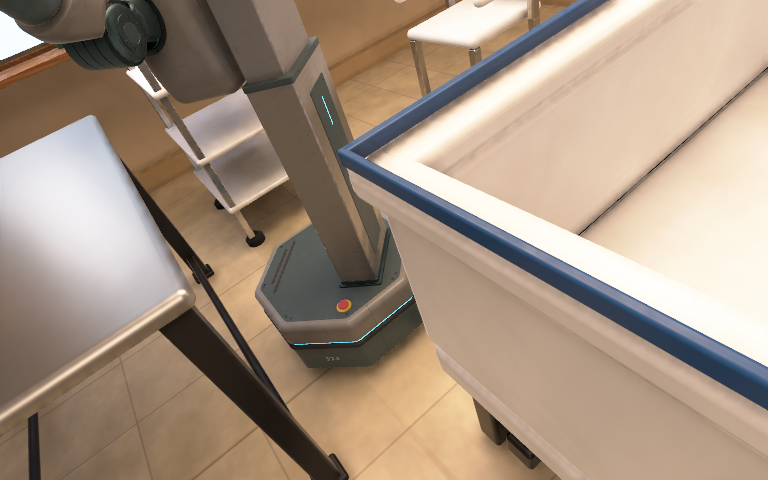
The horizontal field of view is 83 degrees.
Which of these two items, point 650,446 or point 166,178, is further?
point 166,178

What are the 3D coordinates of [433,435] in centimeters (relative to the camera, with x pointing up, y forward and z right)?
(-55.4, 123.4, 14.0)

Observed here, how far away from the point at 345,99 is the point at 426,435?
2.482 meters

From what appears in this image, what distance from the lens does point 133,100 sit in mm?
2669

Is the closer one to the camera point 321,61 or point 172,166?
point 321,61

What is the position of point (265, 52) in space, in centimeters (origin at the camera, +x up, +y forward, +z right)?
(39.1, 90.9, -24.7)

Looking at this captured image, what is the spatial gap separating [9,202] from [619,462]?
1.468m

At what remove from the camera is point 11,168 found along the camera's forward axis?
1.356m

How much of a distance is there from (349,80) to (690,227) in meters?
2.878

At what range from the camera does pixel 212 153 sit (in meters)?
1.810

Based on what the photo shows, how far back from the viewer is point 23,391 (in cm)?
61.0

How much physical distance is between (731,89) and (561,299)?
1197 millimetres

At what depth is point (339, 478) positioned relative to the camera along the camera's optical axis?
1193 millimetres

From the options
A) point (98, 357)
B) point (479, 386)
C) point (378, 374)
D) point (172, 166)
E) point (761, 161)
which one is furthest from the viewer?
point (172, 166)

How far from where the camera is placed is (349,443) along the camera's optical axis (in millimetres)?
1282

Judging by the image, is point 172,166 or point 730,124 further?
point 172,166

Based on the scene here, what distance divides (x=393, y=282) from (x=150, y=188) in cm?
223.2

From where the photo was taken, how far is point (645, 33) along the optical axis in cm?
82.4

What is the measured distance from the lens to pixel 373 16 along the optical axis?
3.365 m

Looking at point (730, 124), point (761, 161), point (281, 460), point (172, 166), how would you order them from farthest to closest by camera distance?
point (172, 166)
point (281, 460)
point (730, 124)
point (761, 161)

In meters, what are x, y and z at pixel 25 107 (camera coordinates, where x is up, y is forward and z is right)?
(0.727, 2.387, -1.966)

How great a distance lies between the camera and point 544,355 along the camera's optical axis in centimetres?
52.9

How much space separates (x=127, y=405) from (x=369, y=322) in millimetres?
1023
